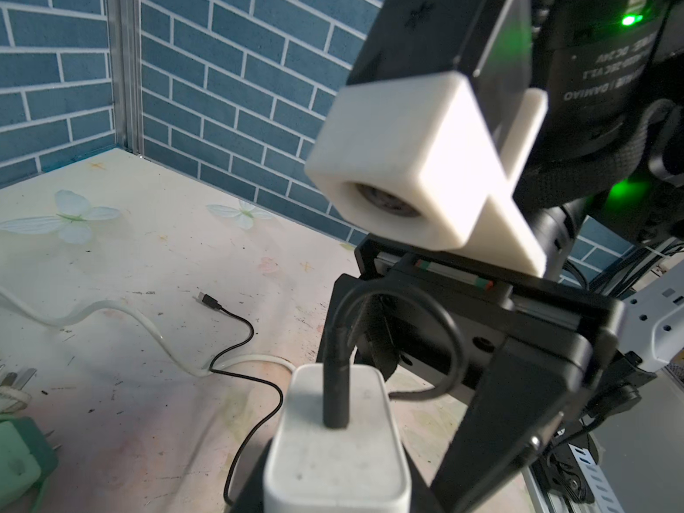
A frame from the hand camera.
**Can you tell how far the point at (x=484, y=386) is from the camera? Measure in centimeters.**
Depth: 9.1 centimeters.

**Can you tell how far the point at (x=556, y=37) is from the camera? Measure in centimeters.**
Depth: 11.0 centimeters.

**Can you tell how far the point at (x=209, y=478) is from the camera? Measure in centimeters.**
Depth: 21.9 centimeters.

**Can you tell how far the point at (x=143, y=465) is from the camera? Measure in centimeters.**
Depth: 20.9 centimeters.

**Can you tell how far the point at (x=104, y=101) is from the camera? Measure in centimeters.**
Depth: 52.0 centimeters.

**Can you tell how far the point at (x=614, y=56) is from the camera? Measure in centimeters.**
Depth: 10.9 centimeters.

